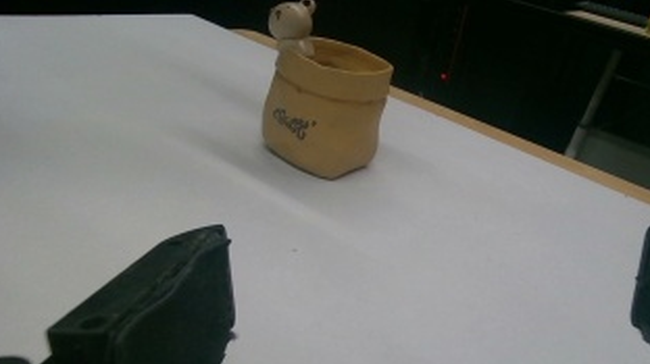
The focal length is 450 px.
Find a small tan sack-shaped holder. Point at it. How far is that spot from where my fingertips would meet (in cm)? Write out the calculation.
Where the fingertips would meet: at (430, 240), depth ≈ 11.2 cm
Small tan sack-shaped holder: at (330, 86), depth ≈ 28.0 cm
Ahead = object depth − fingertip depth = 28.0 − 11.2 = 16.8 cm
Right of the fingertips ≈ -4.9 cm
Down from the fingertips ≈ -8.5 cm
Total distance = √(ahead² + right² + down²) = √(16.8² + (-4.9)² + (-8.5)²) = 19.5 cm
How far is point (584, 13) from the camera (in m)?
1.296
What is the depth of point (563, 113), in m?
1.652
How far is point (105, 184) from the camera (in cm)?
25.6
